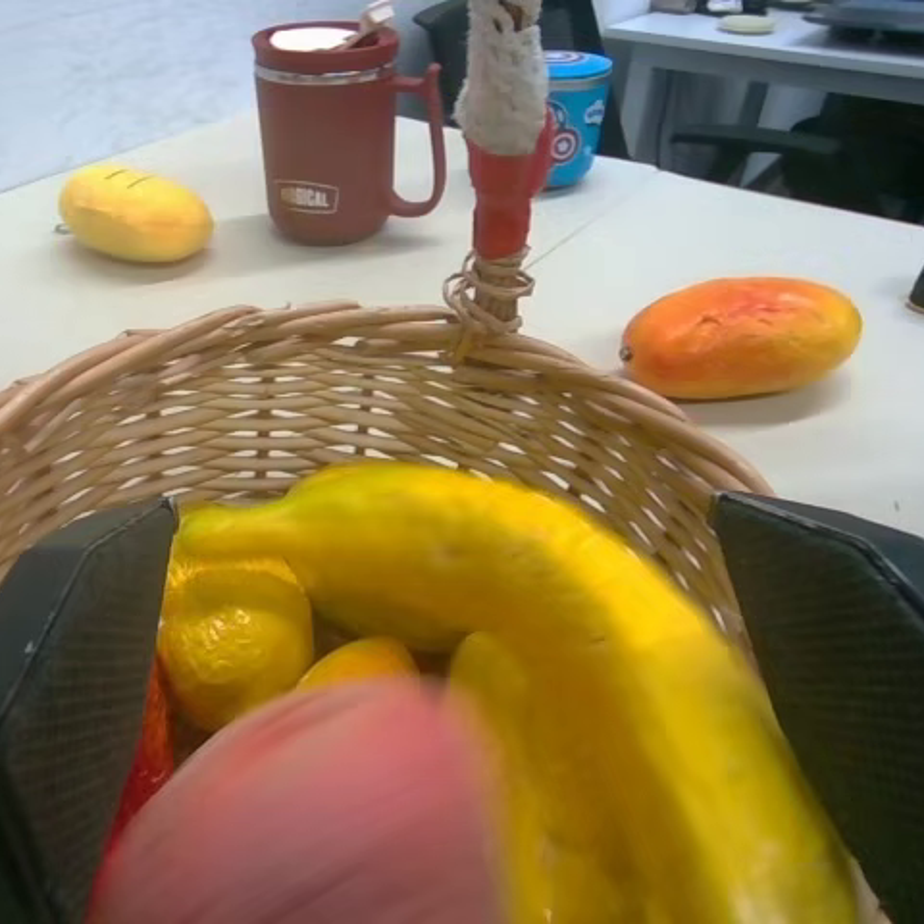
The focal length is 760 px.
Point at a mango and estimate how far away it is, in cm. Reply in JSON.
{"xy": [757, 335], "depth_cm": 33.4}
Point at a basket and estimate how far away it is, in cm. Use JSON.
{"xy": [245, 399], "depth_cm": 23.8}
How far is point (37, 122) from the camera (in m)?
0.619
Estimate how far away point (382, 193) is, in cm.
50.2
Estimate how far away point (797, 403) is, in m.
0.354
